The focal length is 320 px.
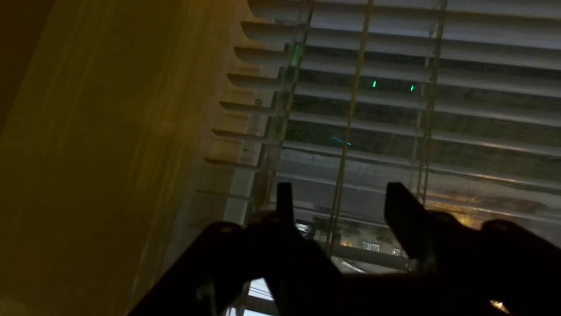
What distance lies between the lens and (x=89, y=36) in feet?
0.637

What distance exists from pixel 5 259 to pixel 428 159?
9.54 inches

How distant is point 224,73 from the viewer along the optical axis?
214 mm

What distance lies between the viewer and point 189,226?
19.7 centimetres

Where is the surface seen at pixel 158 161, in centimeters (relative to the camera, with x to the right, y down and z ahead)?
(-7.3, 0.1, 18.8)

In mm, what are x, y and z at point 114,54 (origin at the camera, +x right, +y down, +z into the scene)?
(-101, -63, 193)

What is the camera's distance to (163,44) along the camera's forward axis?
0.644ft

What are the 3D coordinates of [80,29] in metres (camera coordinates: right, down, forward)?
(-0.122, -0.079, 0.194)

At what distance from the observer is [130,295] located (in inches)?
6.92

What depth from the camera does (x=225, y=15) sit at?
21.5 centimetres

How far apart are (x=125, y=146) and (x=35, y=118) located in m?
0.052

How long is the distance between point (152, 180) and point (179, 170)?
1.6cm

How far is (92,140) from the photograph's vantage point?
184 millimetres

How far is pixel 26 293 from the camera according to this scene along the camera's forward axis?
0.170m

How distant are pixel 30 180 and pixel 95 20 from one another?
101 mm

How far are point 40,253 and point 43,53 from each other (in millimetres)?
115

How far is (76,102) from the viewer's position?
0.187 meters
